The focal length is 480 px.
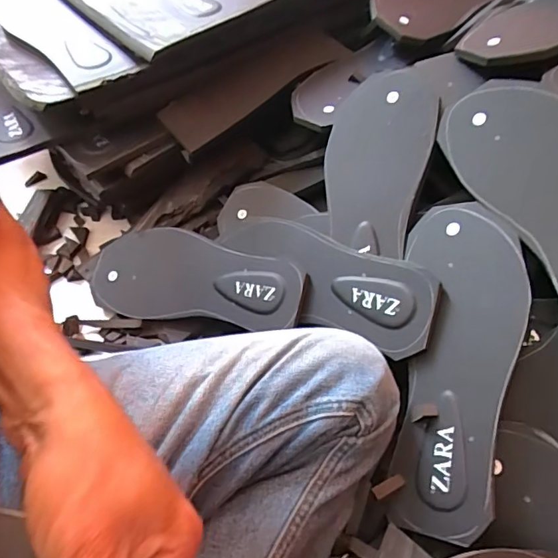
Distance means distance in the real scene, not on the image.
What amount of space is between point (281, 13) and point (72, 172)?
0.307 m

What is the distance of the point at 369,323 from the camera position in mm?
410

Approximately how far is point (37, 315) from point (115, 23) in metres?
0.412

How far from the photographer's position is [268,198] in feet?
1.758

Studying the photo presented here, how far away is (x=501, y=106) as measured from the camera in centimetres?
39.8

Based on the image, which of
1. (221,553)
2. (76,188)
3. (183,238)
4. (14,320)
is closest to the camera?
(14,320)

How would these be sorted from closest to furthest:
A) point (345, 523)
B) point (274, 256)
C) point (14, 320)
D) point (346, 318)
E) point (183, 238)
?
1. point (14, 320)
2. point (345, 523)
3. point (346, 318)
4. point (274, 256)
5. point (183, 238)

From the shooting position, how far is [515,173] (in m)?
0.385

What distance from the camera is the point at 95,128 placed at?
21.81 inches

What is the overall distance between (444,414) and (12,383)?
0.284 meters

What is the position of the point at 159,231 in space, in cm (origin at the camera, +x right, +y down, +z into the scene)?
(-13.2, -5.3, 53.4)

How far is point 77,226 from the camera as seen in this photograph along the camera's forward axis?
616mm

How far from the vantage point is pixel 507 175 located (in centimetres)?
38.8

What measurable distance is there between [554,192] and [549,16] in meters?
0.209

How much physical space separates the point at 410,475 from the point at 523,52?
37.2 cm

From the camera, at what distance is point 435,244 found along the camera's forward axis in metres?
0.407

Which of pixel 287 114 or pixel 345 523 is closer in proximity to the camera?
pixel 345 523

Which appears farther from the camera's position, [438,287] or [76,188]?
[76,188]

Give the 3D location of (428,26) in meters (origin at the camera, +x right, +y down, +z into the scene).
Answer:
(0.182, -0.307, 0.566)

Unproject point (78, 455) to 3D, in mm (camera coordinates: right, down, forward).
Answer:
(-83, 73, 204)

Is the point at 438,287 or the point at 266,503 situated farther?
the point at 438,287

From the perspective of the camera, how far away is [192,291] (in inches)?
19.73

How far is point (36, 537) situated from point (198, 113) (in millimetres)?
457
